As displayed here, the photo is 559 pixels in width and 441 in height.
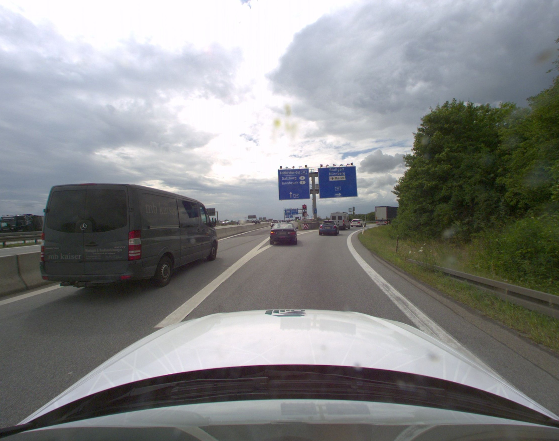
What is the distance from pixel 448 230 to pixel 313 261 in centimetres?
927

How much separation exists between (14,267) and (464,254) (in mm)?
14179

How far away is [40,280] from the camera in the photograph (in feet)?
11.8

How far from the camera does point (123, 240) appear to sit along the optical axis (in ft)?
14.2

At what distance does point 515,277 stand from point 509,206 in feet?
21.8

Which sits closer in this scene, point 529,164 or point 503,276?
point 503,276

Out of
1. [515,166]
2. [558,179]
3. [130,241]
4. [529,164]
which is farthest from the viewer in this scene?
[515,166]

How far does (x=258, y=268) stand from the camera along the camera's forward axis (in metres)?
7.66

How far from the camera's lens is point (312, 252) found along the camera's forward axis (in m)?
11.1

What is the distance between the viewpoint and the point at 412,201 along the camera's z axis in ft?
54.3

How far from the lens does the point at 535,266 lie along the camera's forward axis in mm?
6244

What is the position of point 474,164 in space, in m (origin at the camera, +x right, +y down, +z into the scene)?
(10.34, -2.93, 12.69)

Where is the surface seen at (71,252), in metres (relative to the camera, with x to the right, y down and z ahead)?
(-3.06, 0.47, 3.62)

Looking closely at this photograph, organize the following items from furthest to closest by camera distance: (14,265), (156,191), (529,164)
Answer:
(529,164) > (156,191) > (14,265)

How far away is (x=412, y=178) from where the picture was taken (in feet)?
56.6

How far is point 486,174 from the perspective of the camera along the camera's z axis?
39.8 feet

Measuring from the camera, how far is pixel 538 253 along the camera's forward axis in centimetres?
619

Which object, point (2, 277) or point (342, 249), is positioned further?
point (342, 249)

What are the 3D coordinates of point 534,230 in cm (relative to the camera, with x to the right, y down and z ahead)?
(708, 27, 666)

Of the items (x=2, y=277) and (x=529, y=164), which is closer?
(x=2, y=277)

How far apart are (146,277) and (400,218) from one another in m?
22.7

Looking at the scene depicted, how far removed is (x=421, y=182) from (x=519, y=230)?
917 cm

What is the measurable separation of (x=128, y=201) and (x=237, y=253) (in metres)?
6.99
